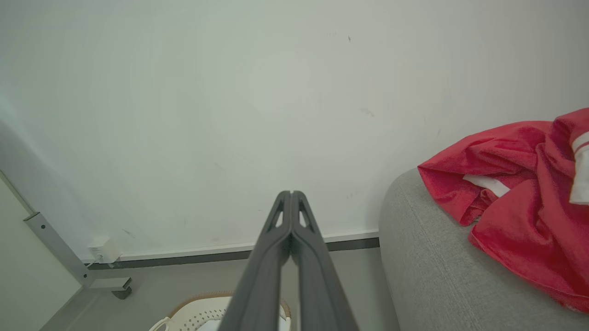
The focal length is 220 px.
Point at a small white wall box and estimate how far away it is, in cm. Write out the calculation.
Location: (103, 247)
Edges: (96, 237), (112, 262)
Apparent span = sqrt((112 - 96)^2 + (262 - 237)^2) = 30 px
True span ≈ 11.6 cm
Depth = focal length * true span / apparent span = 220 * 11.6 / 30 = 85.1 cm
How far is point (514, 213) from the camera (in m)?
0.21
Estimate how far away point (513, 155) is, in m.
0.24
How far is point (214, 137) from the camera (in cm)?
60.9
